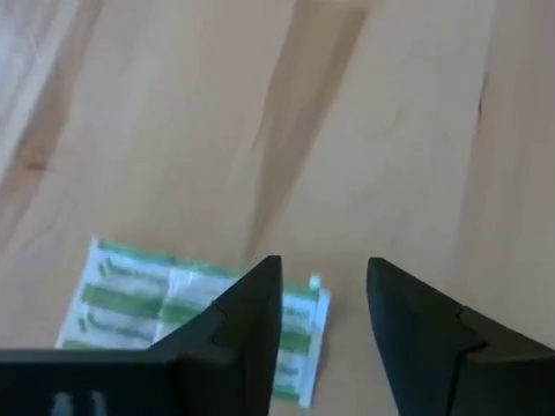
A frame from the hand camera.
Please estimate how far the point at (436, 105) lies from the point at (276, 218). Use metres. Leave out the unit. 0.079
Report the depth value at the point at (480, 57). Use metres. Leave out the unit. 0.151
what depth is the point at (436, 105) at
Use metres. Leave out the unit. 0.148
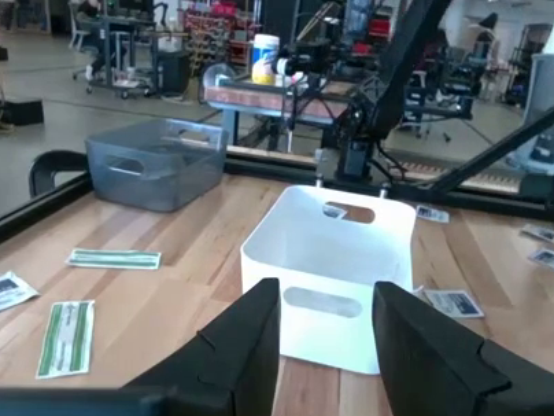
Please estimate how far the point at (272, 26) lies from the point at (458, 352). Use metres. Leave out the unit. 2.884
Report the depth value at the point at (292, 139). Use metres. Leave out the unit. 2.008
what depth is the point at (225, 87) at
Use metres. Leave out the unit. 1.887
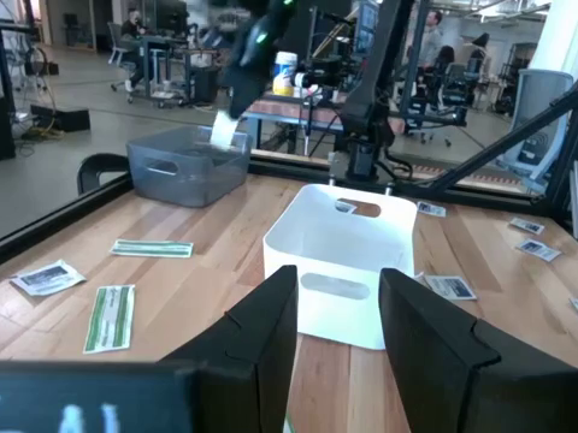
Please estimate how far the point at (1, 220) lies from the point at (264, 116). Use metres. Leave out the unit. 1.721
Report the depth value at the point at (264, 116). Use metres. Leave out the unit. 1.880
what depth is the point at (195, 194) at
Use metres. Leave out the unit. 0.581
